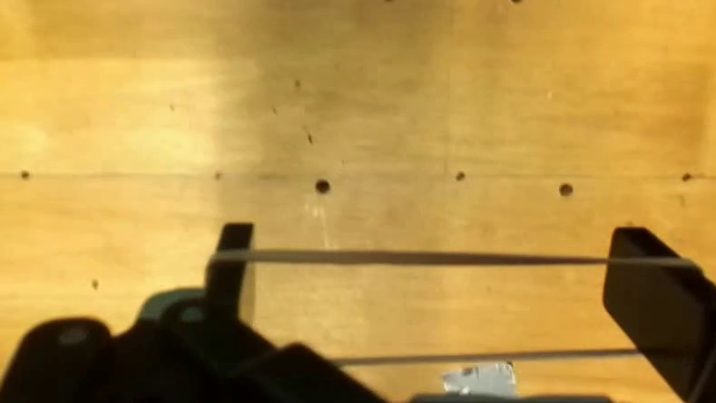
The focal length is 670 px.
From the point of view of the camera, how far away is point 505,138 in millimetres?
445

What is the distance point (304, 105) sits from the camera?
1.417ft

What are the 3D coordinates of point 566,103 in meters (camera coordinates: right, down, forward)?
(0.135, -0.064, 0.442)

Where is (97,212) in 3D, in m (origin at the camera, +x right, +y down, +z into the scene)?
(-0.176, 0.008, 0.439)

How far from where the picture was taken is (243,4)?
415 millimetres

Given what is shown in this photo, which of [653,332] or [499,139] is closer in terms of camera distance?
[653,332]

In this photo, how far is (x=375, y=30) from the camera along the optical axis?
0.423m

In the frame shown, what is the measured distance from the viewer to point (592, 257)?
0.434 meters

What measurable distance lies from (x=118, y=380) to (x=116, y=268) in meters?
0.365

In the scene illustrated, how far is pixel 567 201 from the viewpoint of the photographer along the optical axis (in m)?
0.455

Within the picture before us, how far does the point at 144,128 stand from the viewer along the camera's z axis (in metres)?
0.429

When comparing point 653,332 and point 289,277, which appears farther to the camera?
point 289,277

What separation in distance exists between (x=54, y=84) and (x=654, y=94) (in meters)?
0.392

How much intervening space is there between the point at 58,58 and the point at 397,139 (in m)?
0.228

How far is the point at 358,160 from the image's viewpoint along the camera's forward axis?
1.449 feet

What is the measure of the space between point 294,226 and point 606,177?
0.209 m

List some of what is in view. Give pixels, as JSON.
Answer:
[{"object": "thin greyish rubber band", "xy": [495, 260]}]

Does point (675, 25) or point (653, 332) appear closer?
point (653, 332)
